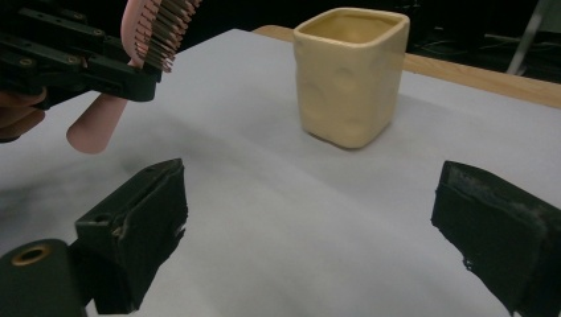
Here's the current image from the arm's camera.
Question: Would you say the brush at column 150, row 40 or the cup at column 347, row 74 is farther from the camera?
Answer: cup

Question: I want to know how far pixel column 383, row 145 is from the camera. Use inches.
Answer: 11.5

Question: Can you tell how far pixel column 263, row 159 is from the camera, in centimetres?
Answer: 29.9

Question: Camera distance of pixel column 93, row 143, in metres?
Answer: 0.224

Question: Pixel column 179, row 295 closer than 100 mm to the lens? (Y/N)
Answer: N

